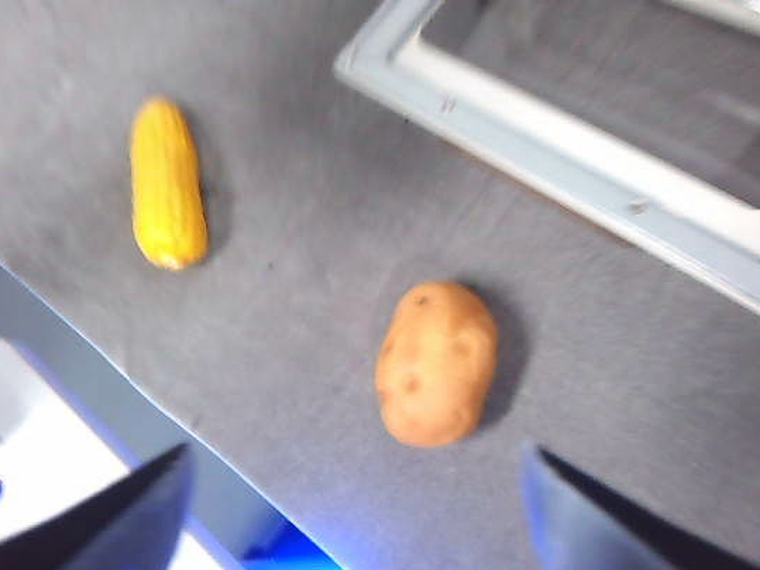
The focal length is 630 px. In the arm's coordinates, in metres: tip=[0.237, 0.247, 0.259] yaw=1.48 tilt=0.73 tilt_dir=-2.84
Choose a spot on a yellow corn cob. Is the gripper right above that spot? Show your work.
Yellow corn cob: pixel (168, 182)
Where the gripper would land: (502, 504)
Offset right in the picture: about -0.213 m
Offset up in the picture: about 0.212 m
Picture right, in the arm's axes = (cos(yaw), sin(yaw)) = (cos(1.48), sin(1.48)) = (0.091, 0.996)
Picture up, in the arm's axes = (-sin(yaw), cos(yaw)) = (-0.996, 0.091)
Move = offset right * picture right + offset up * picture up = -0.213 * (0.091, 0.996) + 0.212 * (-0.996, 0.091) = (-0.231, -0.193) m
Goal = tip + move = (0.237, 0.247) + (-0.231, -0.193) = (0.006, 0.054) m
Distance to move = sqrt((-0.231)^2 + (-0.193)^2) = 0.301 m
Lined up (within 0.02 m)? 0.301 >= 0.02, so no
